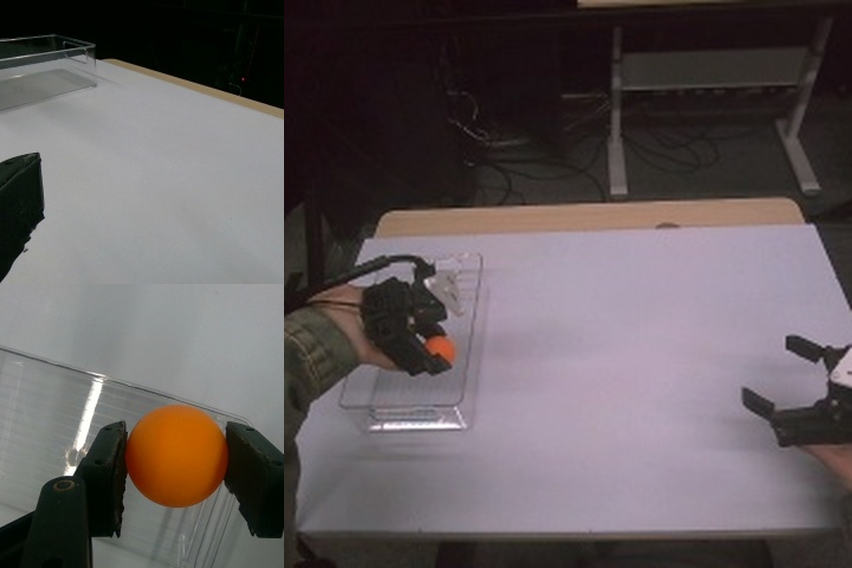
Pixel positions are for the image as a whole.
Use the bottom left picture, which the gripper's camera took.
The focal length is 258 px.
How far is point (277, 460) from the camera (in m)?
0.065
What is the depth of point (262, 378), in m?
0.223
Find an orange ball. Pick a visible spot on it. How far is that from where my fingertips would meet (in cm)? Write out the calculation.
Where the fingertips would meet: pixel (175, 443), depth ≈ 11.4 cm
Orange ball: pixel (176, 456), depth ≈ 7.8 cm
Forward = object depth - fingertip depth = 7.8 - 11.4 = -3.6 cm
Right of the fingertips ≈ -0.3 cm
Down from the fingertips ≈ 0.2 cm
Distance = sqrt(forward^2 + right^2 + down^2) = sqrt((-3.6)^2 + (-0.3)^2 + 0.2^2) = 3.6 cm
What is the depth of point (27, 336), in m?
0.249
